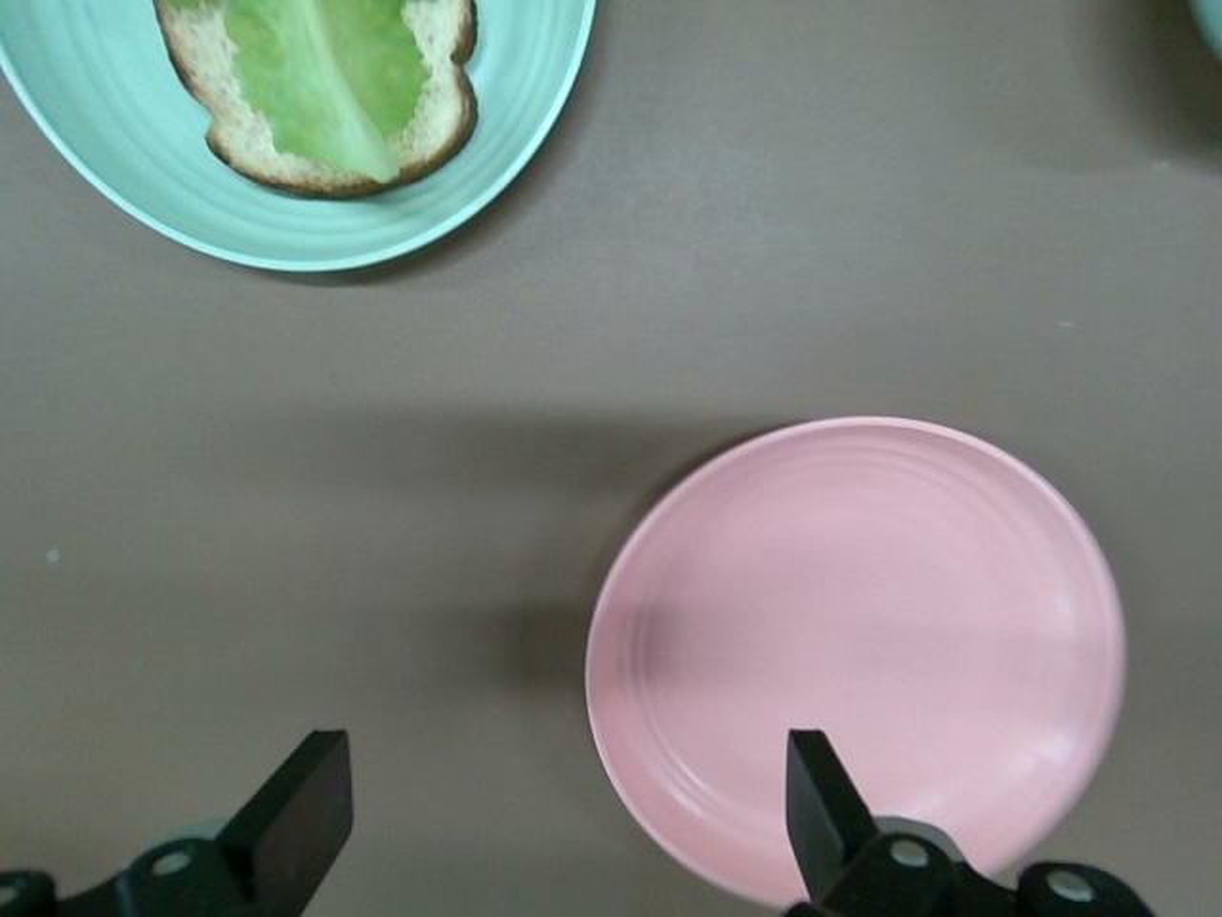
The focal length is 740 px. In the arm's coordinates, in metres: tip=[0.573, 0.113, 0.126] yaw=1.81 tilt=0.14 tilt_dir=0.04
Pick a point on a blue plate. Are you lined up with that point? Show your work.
Blue plate: at (86, 65)
Going straight down, the gripper lands at: (599, 551)
Gap right in the picture ≈ -0.169 m
Gap up in the picture ≈ 0.178 m
Picture right, in the arm's axes = (cos(yaw), sin(yaw)) = (cos(1.81), sin(1.81)) = (-0.237, 0.972)
Picture up, in the arm's axes = (-sin(yaw), cos(yaw)) = (-0.972, -0.237)
Move = gap right × picture right + gap up × picture up = -0.169 × (-0.237, 0.972) + 0.178 × (-0.972, -0.237) = (-0.133, -0.206) m
Goal = tip + move = (0.573, 0.113) + (-0.133, -0.206) = (0.440, -0.093) m
Length of the move = √((-0.133)² + (-0.206)²) = 0.245 m
Lined up (within 0.02 m)? 0.245 ≥ 0.02, so no
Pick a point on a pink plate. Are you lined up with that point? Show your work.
Pink plate: at (871, 581)
Going straight down, the gripper lands at: (599, 551)
Gap right in the picture ≈ 0.107 m
Gap up in the picture ≈ -0.014 m
Picture right, in the arm's axes = (cos(yaw), sin(yaw)) = (cos(1.81), sin(1.81)) = (-0.237, 0.972)
Picture up, in the arm's axes = (-sin(yaw), cos(yaw)) = (-0.972, -0.237)
Move = gap right × picture right + gap up × picture up = 0.107 × (-0.237, 0.972) + (-0.014) × (-0.972, -0.237) = (-0.012, 0.107) m
Goal = tip + move = (0.573, 0.113) + (-0.012, 0.107) = (0.561, 0.220) m
Length of the move = √((-0.012)² + 0.107²) = 0.108 m
Lined up (within 0.02 m)? 0.108 ≥ 0.02, so no
